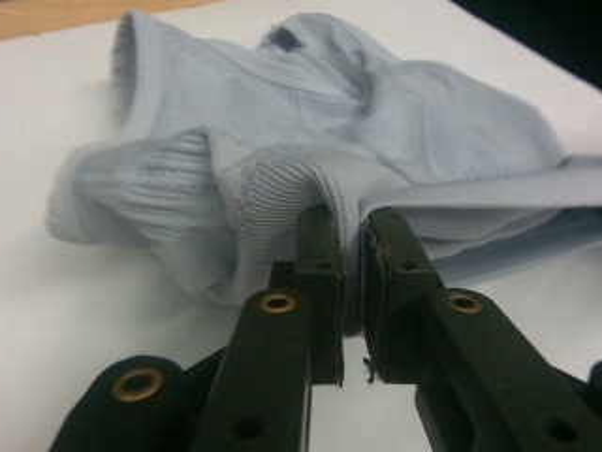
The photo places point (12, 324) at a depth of 174 mm.
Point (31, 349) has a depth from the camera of 169 mm.
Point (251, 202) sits 108 mm from the camera.
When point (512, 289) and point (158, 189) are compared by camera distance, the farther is point (512, 289).
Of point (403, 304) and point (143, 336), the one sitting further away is point (143, 336).
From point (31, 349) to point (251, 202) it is 129 mm.
